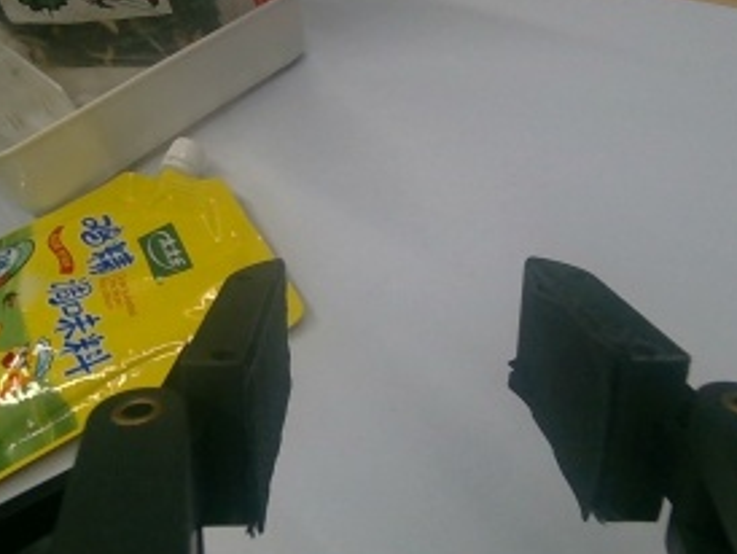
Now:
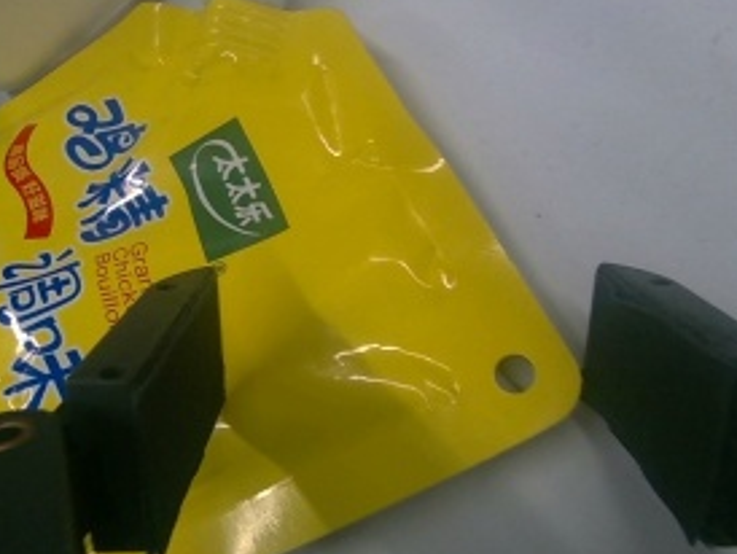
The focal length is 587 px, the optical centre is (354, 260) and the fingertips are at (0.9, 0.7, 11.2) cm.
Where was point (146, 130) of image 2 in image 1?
[124, 228]
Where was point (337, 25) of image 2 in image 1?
[222, 186]
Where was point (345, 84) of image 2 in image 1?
[223, 210]
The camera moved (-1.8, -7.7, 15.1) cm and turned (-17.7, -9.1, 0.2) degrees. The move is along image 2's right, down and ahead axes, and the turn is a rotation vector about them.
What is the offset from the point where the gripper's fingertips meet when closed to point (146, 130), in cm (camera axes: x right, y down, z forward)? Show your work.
In image 1: (124, 228)
Lens distortion: small
Without the rotation = (124, 228) rotated by (17.7, 9.1, -0.2) degrees = (215, 44)
Shift in y = 44 - 130 = -86 px
Pixels from centre = 44 - 260 = -216 px
Depth = (focal length * move down - pixels from centre * move ahead) / shift = (587 * (-7.7) - (-216) * 15.1) / (-86) = (-4519.9 - (-3261.6)) / (-86) = -1258.3 / (-86) = 14.6 cm
Right of the camera = (x - centre x) * depth / focal length = (146 - 354) * 14.6 / 587 = -5.2 cm
Down from the camera = (y - centre y) * depth / focal length = (130 - 260) * 14.6 / 587 = -3.2 cm
From the fingertips = (right, down, depth) - fingertips = (-5.2, -3.2, 14.6) - (0.9, 0.7, 11.2) = (-6.1, -3.9, 3.4) cm
Between the fingers? no
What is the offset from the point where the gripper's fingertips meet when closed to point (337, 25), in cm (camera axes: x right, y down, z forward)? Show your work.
In image 1: (222, 186)
Lens distortion: small
Without the rotation = (222, 186) rotated by (17.7, 9.1, -0.2) degrees = (310, -8)
Shift in y = -8 - 25 = -33 px
Pixels from centre = -8 - 260 = -268 px
Depth = (focal length * move down - pixels from centre * move ahead) / shift = (587 * (-7.7) - (-268) * 15.1) / (-33) = (-4519.9 - (-4046.8)) / (-33) = -473.1 / (-33) = 14.3 cm
Right of the camera = (x - centre x) * depth / focal length = (337 - 354) * 14.3 / 587 = -0.4 cm
Down from the camera = (y - centre y) * depth / focal length = (25 - 260) * 14.3 / 587 = -5.7 cm
From the fingertips = (right, down, depth) - fingertips = (-0.4, -5.7, 14.3) - (0.9, 0.7, 11.2) = (-1.3, -6.4, 3.1) cm
Between the fingers? no
